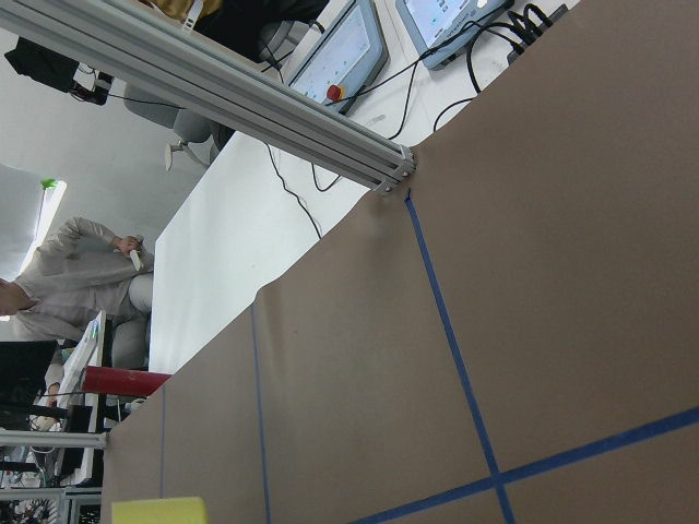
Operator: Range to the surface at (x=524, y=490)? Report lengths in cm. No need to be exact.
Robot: 47 cm
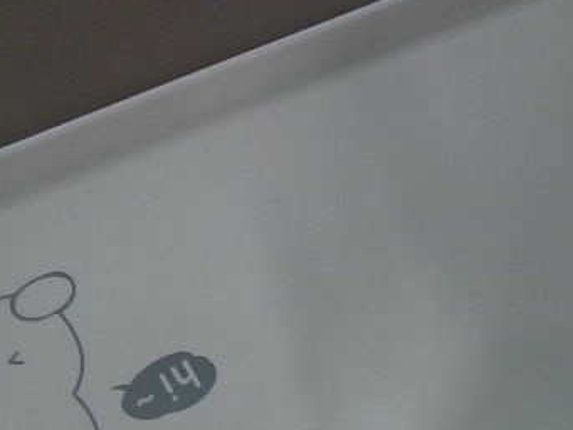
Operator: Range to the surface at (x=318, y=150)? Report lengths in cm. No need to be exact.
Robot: 24 cm
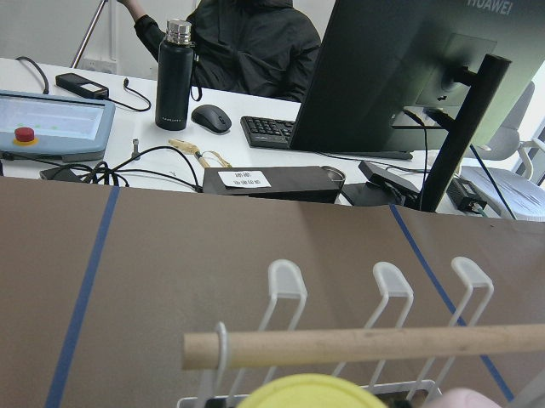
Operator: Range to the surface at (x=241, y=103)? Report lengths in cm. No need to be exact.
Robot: 111 cm
